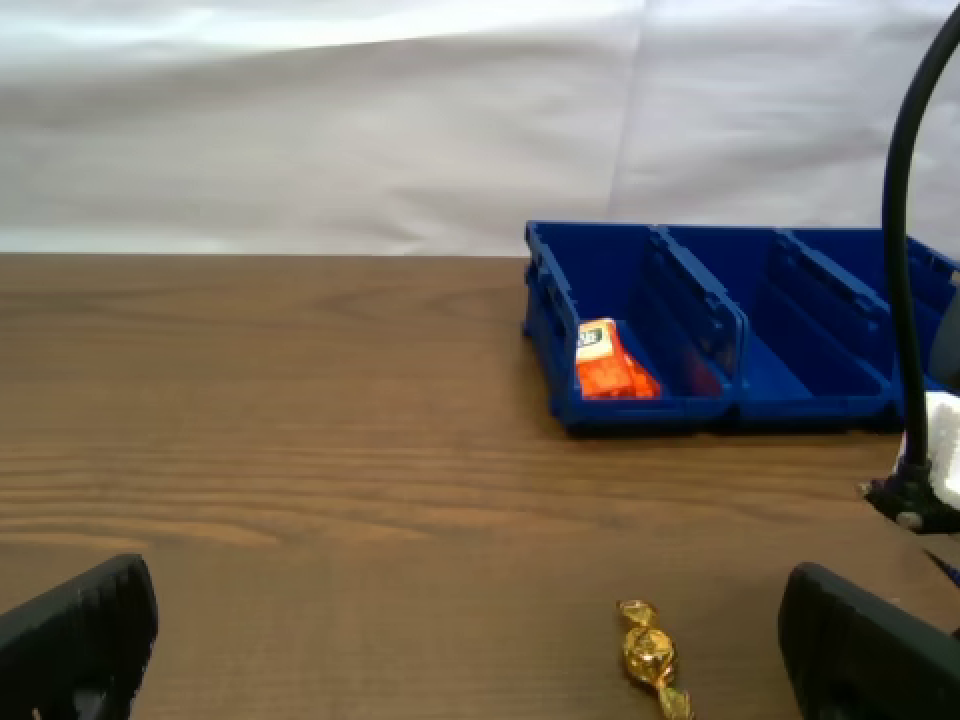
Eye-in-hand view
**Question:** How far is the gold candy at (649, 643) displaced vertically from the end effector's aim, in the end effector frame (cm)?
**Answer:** down 14.6

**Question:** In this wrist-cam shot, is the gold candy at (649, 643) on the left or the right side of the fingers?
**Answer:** right

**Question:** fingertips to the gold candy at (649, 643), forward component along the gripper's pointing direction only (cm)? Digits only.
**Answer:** 11.8

